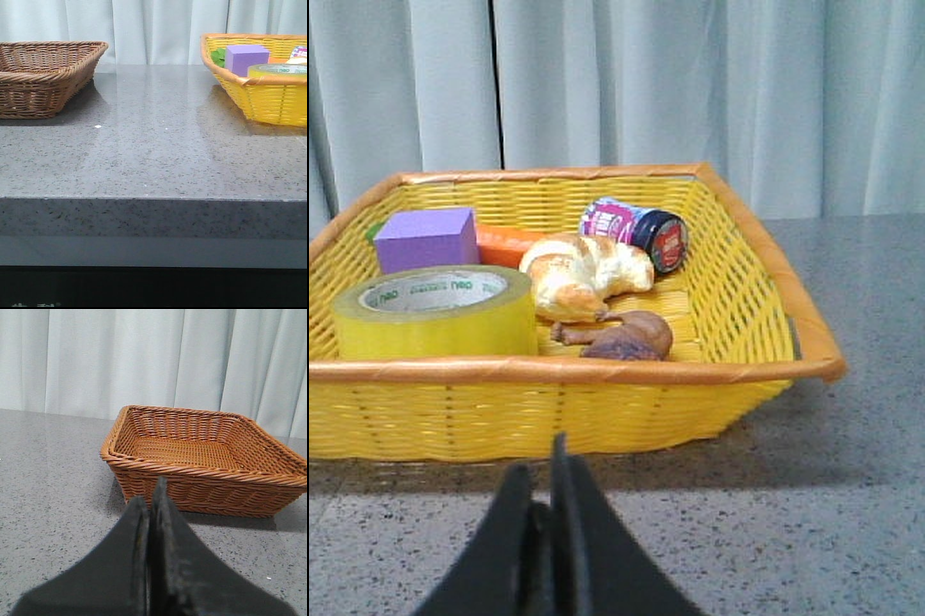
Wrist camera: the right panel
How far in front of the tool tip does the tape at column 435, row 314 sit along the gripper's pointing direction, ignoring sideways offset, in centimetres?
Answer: About 23 centimetres along the axis.
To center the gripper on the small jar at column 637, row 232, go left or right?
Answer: My answer: right.
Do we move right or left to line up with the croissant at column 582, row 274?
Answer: Right, judging by the image.
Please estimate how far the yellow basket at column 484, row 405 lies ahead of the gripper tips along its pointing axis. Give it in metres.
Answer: 0.16 metres ahead.
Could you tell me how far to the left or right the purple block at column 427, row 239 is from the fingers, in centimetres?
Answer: Just about 8 centimetres left.
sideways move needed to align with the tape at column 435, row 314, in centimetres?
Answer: Best guess: 5 centimetres left.
